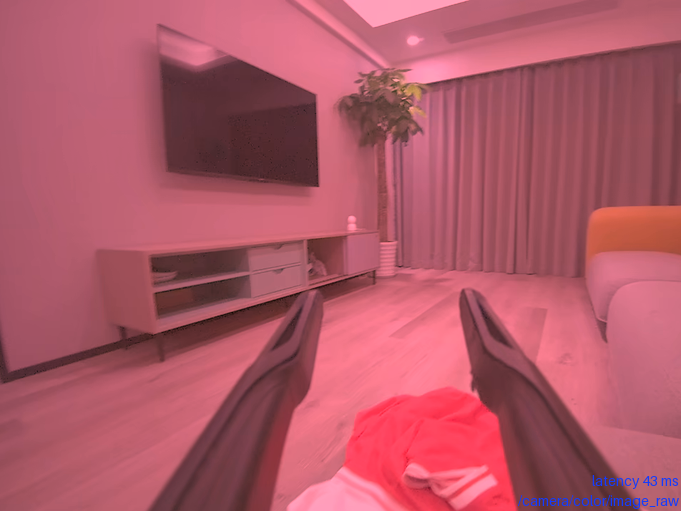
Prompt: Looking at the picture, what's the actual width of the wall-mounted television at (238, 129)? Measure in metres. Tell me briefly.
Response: Probably around 0.7 m.

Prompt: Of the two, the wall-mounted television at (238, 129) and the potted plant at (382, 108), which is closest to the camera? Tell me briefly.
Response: The wall-mounted television, I think.

